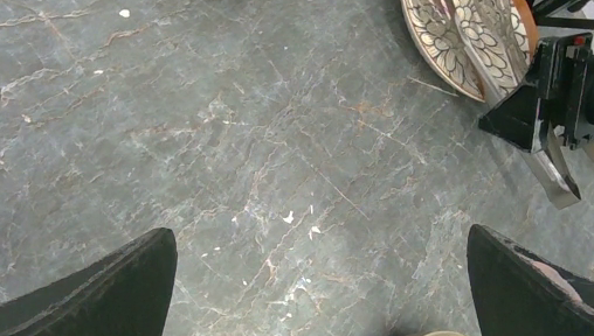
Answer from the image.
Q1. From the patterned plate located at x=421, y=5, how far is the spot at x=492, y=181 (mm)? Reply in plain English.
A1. They're about 208 mm apart.

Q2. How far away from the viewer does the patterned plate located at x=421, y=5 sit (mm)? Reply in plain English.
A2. Around 551 mm.

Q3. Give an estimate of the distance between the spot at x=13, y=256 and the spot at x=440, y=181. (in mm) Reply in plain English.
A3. Somewhere around 365 mm.

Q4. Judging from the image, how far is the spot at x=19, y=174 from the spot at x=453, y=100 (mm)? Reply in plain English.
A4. Around 410 mm.

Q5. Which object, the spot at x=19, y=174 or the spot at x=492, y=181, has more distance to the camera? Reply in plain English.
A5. The spot at x=492, y=181 is more distant.

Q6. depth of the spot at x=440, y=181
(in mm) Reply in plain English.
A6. 495 mm, roughly.

